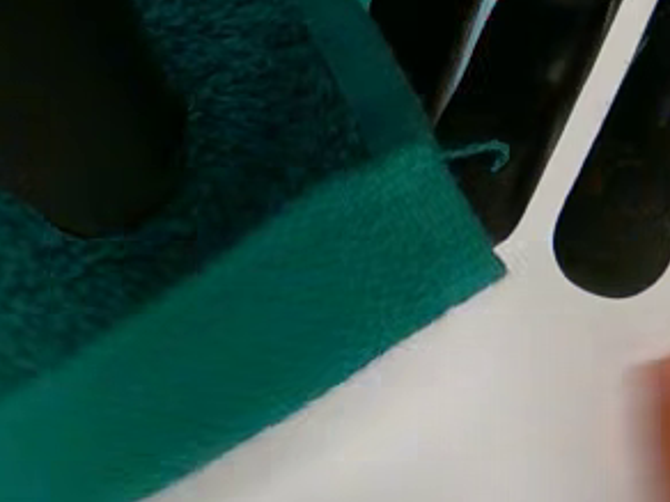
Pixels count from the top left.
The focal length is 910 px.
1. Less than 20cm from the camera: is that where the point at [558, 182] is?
No
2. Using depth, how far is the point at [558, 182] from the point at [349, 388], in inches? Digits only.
4.7
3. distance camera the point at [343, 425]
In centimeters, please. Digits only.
24.9
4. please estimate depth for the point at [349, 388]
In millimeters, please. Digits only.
254
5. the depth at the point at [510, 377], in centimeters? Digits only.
28.9
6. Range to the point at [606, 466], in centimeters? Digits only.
30.5
